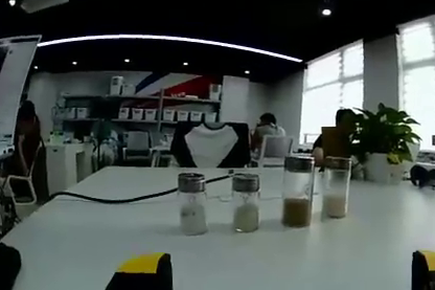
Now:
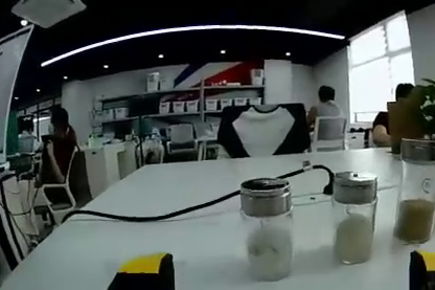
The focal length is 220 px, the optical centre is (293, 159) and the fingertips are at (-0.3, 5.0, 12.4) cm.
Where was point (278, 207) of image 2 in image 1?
[198, 188]
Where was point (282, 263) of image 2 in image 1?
[200, 223]
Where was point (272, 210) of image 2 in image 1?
[195, 189]
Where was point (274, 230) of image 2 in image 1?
[195, 201]
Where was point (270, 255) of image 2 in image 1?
[191, 217]
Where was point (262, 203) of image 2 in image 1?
[190, 184]
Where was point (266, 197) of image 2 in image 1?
[193, 182]
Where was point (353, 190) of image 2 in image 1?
[243, 182]
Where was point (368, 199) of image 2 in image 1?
[252, 189]
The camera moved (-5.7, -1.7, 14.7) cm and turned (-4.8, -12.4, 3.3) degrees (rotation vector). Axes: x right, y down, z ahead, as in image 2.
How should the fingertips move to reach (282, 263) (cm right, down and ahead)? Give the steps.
Match in image 1: (200, 223)
Lens distortion: noticeable, but triangulation still works here
Corrected for the turn = (200, 223) rotated by (4.8, 12.4, -3.3) degrees = (256, 204)
Disparity in y = 204 - 263 = -59 px
Pixels from centre = 204 - 159 = 45 px
Depth = (focal length · move down - pixels from centre · move ahead) / disparity = (220 · (-1.7) - 45 · 14.7) / (-59) = (-374 - 661.5) / (-59) = -1035.5 / (-59) = 17.6 cm
Right of the camera ≈ -1.0 cm
Down from the camera ≈ 9.0 cm
From the fingertips = (right, down, depth) - fingertips = (-1.0, 9.0, 17.6) - (-0.3, 5.0, 12.4) = (-0.7, 4.0, 5.2) cm
Between the fingers? no
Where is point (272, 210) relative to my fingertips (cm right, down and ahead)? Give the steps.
Match in image 1: (195, 189)
Lens distortion: too large to triangulate
Depth ≈ 17.1 cm
Right of the camera ≈ -1.7 cm
Down from the camera ≈ 4.1 cm
From the fingertips = (right, down, depth) - fingertips = (-1.7, 4.1, 17.1) - (-0.3, 5.0, 12.4) = (-1.4, -0.9, 4.7) cm
Between the fingers? no
